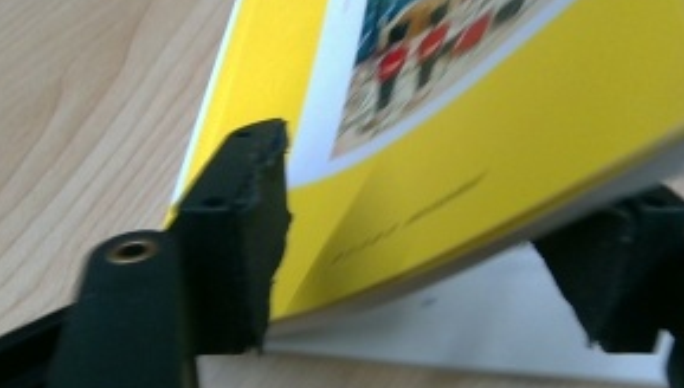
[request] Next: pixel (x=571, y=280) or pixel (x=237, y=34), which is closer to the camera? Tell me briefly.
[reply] Pixel (x=571, y=280) is nearer.
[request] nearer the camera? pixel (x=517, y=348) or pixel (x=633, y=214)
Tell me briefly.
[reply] Pixel (x=633, y=214) is closest.
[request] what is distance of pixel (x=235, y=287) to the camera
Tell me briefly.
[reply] It's about 3.2 inches away.
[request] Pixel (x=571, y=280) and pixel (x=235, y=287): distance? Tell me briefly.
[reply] 2.3 inches or so.
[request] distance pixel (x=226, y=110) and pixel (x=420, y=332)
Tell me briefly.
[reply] Approximately 4.2 inches.
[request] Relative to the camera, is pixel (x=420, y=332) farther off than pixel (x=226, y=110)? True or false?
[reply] false
